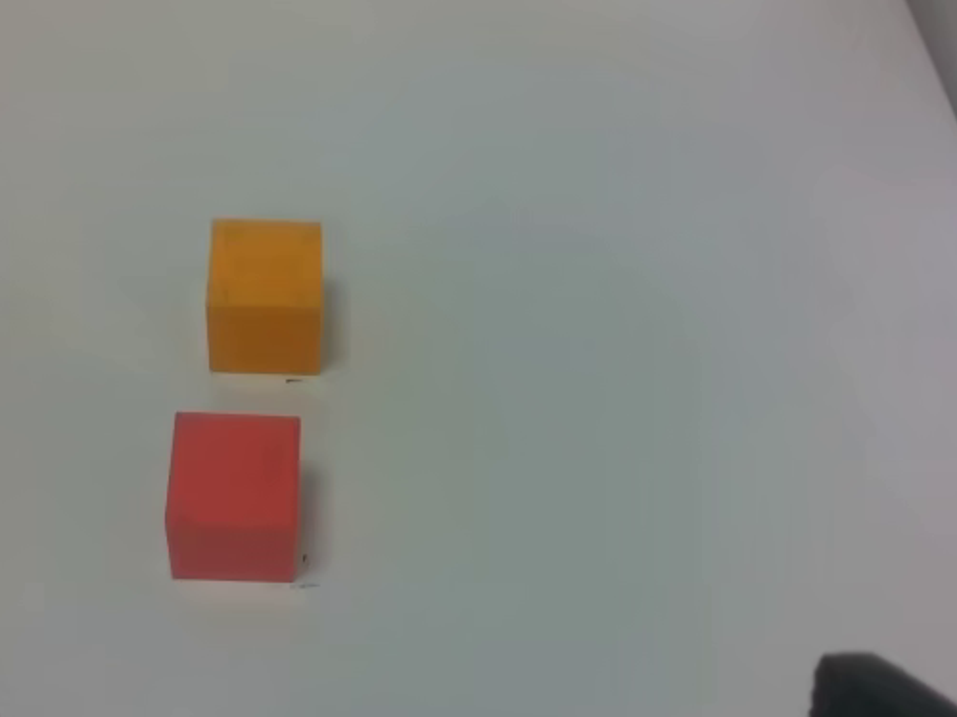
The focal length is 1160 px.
**Question:** How long is the orange cube located at x=263, y=290 from one end to the other?
**Answer:** 5.6 centimeters.

**Question:** how wide is the orange cube located at x=263, y=290, more than 2 centimeters? Answer yes or no.
**Answer:** Yes.

**Question:** Does the red cube located at x=233, y=485 measure less than 10 centimeters from side to side? Answer yes or no.
**Answer:** Yes.

